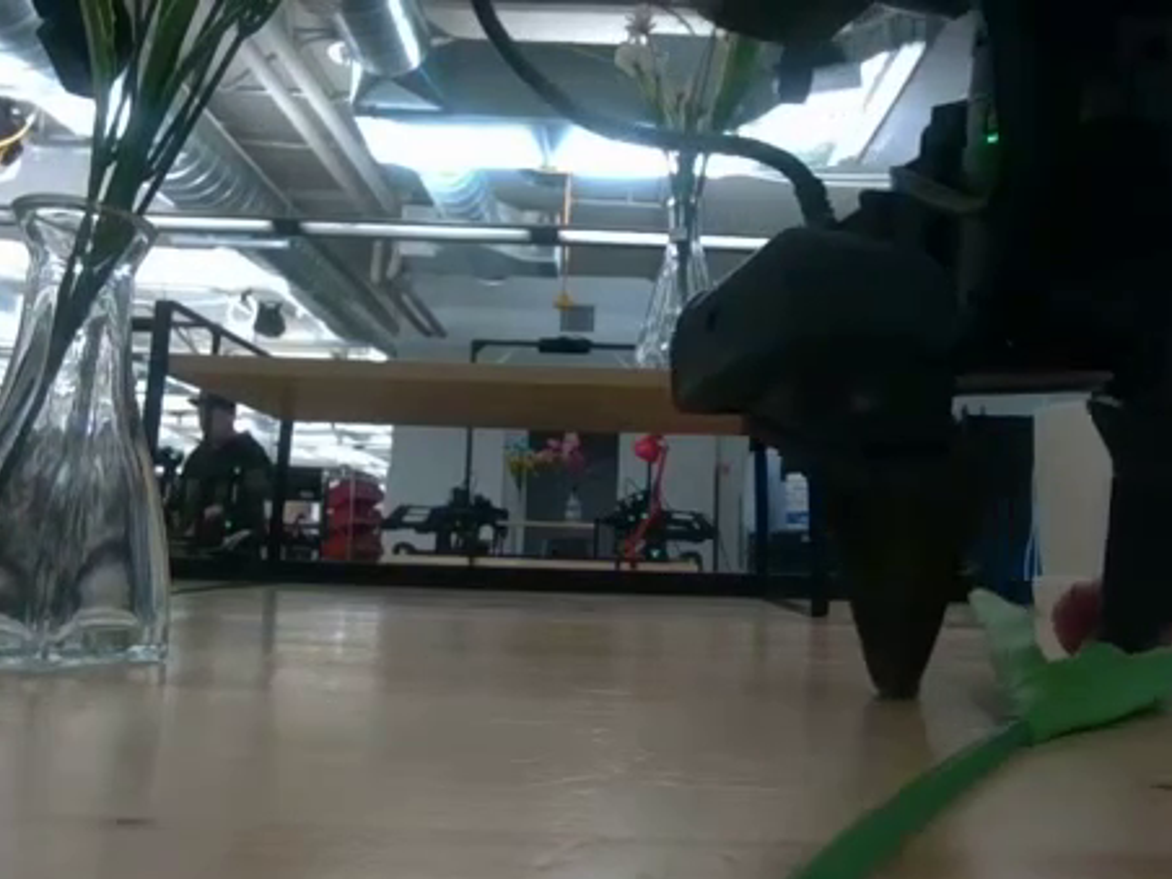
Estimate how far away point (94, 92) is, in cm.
44.4
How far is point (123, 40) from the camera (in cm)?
47.2
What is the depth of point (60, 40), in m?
0.420
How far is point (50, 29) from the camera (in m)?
0.421
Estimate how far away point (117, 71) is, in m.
0.458
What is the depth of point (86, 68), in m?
0.433
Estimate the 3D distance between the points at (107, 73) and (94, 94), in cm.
2.0
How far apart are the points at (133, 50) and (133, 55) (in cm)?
0.4
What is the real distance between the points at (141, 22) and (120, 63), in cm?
3.0
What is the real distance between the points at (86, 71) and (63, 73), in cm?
1.5
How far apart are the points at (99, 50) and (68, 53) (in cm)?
3.2
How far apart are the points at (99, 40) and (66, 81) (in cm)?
2.9
